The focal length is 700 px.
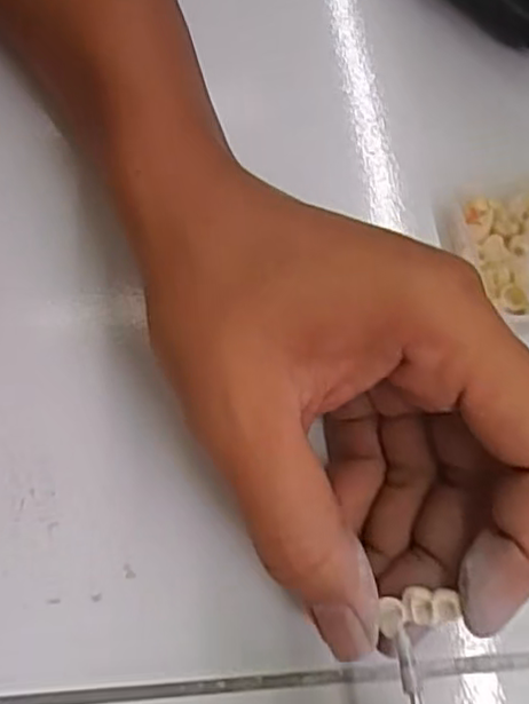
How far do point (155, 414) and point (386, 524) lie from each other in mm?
79

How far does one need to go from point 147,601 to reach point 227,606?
0.025 metres

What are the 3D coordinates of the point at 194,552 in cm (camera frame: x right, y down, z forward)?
(-2.3, 6.0, 23.9)

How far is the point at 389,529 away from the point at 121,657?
8.9 cm

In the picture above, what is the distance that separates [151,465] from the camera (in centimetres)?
24.2

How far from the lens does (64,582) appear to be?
9.36 inches

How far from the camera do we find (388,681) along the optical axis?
23.0cm

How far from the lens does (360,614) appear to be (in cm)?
19.4

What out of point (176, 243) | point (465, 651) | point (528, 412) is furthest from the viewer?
point (465, 651)

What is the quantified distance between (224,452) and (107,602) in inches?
3.28

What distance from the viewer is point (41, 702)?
0.230 meters

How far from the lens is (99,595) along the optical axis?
0.778 feet

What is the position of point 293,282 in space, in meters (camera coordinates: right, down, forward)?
(0.007, -0.019, 0.184)

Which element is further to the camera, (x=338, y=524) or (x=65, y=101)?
(x=65, y=101)

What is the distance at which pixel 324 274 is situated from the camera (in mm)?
184

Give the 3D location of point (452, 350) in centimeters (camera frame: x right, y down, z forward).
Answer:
(4.5, -0.2, 17.4)

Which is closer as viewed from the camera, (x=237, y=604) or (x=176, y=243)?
(x=176, y=243)

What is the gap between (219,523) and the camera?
239 millimetres

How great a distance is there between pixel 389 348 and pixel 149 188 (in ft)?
0.277

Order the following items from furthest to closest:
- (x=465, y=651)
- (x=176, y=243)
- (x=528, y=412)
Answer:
(x=465, y=651) > (x=176, y=243) > (x=528, y=412)

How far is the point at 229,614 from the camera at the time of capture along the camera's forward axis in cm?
23.5
